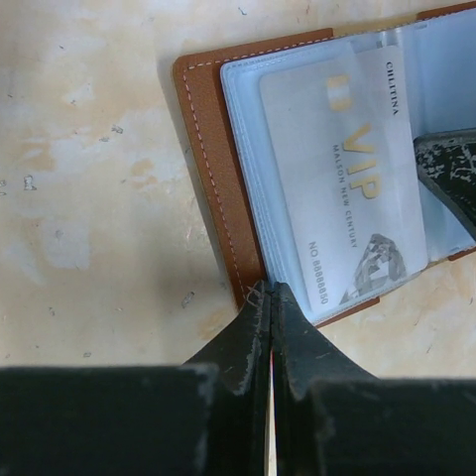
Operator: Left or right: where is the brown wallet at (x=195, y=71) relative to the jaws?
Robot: left
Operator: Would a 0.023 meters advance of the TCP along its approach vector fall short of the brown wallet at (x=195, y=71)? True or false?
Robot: true
